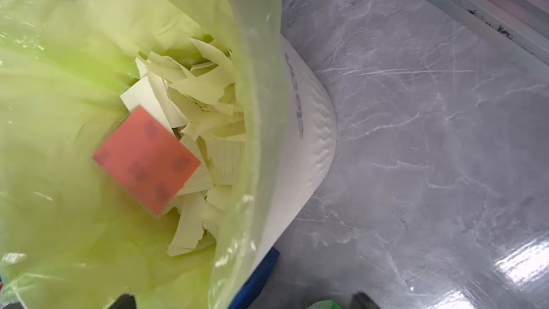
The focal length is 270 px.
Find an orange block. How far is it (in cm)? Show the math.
Location: (144, 160)
Opposite edges: (115, 131), (180, 190)
Apparent size = √((180 - 115)² + (190 - 131)²) = 88 px
Actual size ≈ 9.3 cm
Distance from the camera = focal length × actual size / apparent size = 270 × 9.3 / 88 = 28.5 cm
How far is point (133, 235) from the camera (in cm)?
28.4
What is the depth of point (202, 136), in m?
0.31
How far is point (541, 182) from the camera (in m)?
0.28
